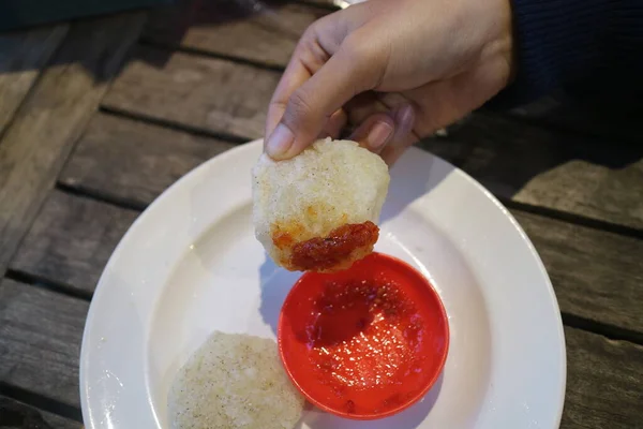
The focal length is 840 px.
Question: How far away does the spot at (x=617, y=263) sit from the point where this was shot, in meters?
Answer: 0.418 meters.

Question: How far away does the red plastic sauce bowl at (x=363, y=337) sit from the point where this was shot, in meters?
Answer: 0.401 meters.

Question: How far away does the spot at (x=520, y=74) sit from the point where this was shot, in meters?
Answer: 0.427 meters.

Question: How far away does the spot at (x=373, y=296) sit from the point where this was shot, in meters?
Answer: 0.411 meters.

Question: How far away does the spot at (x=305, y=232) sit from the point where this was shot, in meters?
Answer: 0.365 meters.

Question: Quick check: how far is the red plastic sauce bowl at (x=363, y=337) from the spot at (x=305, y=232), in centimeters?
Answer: 6.8 centimeters.

